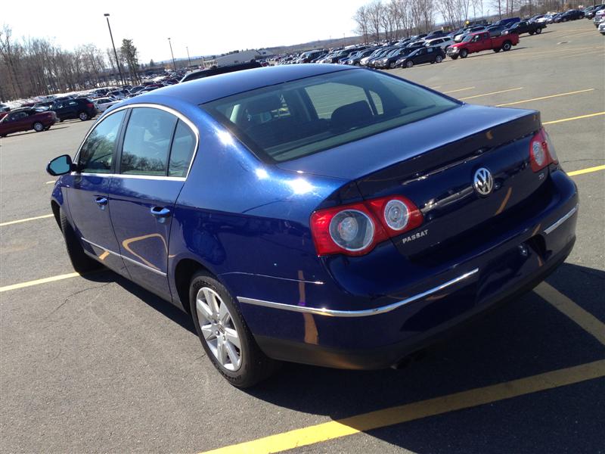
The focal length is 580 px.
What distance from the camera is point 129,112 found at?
13.8 ft

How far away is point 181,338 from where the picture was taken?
4.19m

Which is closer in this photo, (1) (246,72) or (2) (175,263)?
(2) (175,263)

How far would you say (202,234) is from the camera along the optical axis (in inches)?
123

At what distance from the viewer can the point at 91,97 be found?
55.2m

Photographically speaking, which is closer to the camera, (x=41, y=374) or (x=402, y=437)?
(x=402, y=437)

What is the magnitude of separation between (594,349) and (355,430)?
1.45m

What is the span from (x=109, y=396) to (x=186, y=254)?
3.50ft

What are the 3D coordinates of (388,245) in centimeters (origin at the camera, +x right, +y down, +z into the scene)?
(38, 8, 253)

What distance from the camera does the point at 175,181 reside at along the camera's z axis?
3438mm

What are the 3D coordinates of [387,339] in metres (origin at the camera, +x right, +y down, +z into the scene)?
(0.37, 0.49, 2.52)

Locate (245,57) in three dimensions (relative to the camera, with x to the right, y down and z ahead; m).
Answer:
(-1.57, -4.65, 15.82)

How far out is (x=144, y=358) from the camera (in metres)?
3.97

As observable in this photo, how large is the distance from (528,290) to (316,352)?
116 centimetres

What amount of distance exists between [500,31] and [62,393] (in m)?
42.8

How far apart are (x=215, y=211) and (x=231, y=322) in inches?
25.2

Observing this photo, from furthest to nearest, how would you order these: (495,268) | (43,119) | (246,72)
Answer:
(43,119) → (246,72) → (495,268)

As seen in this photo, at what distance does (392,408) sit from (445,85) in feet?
63.3

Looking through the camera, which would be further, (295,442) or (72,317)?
(72,317)

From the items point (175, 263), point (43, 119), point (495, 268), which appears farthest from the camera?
point (43, 119)

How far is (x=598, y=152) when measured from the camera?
7227 millimetres

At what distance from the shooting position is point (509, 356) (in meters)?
3.30

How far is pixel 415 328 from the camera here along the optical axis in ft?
8.37
